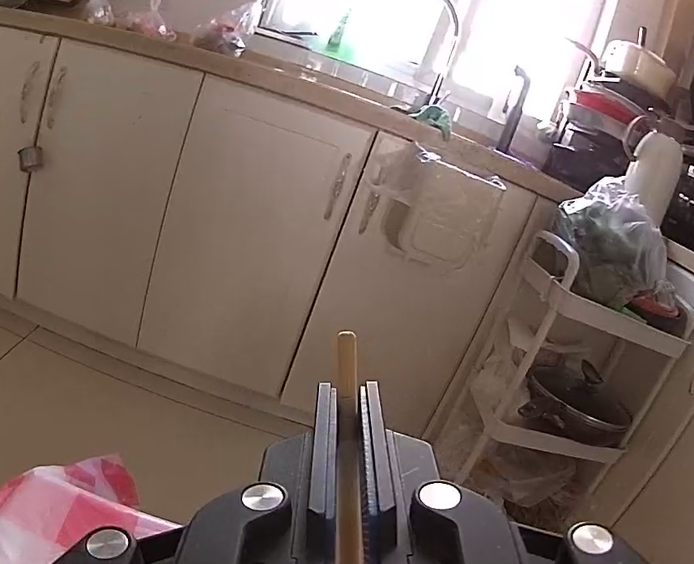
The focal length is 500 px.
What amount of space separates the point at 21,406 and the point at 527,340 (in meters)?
1.054

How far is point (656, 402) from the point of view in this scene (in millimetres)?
898

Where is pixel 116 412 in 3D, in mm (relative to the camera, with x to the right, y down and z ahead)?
(-519, 296, 1013)

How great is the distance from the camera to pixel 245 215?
39.91 inches

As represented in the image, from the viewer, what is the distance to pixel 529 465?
40.51 inches

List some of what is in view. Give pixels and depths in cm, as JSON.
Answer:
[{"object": "white trolley rack", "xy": [577, 386], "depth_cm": 97.4}]

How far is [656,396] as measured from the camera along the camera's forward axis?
0.906m

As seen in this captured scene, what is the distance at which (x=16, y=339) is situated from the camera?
1.057 metres

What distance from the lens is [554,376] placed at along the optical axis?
98.5 centimetres

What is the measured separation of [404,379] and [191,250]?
563 mm

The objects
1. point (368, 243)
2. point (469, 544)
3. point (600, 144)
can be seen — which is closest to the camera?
point (469, 544)

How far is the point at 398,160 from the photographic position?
3.034ft

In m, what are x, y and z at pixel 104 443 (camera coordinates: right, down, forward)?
(-0.508, 0.342, 0.920)

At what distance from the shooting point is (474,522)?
7.1cm

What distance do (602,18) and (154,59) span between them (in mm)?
1460

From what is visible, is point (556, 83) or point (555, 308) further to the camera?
point (556, 83)

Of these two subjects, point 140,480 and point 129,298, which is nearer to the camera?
point 140,480

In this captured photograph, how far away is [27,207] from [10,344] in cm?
34.5
